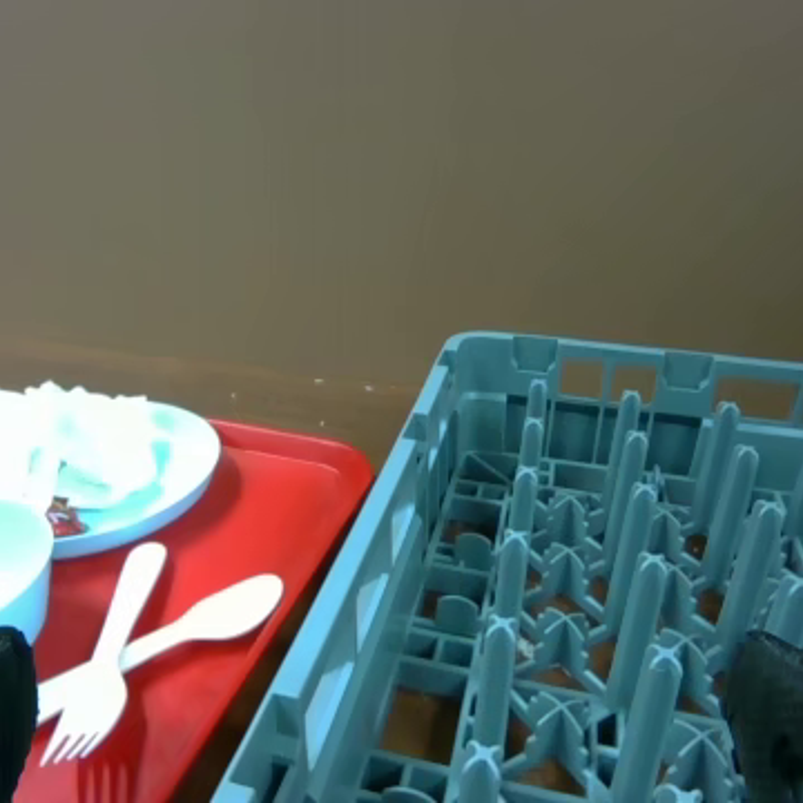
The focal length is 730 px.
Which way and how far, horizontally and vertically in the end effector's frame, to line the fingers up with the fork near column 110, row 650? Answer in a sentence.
Go 12.5 cm left and 16.9 cm down.

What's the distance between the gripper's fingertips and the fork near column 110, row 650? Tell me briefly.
About 27.5 cm.

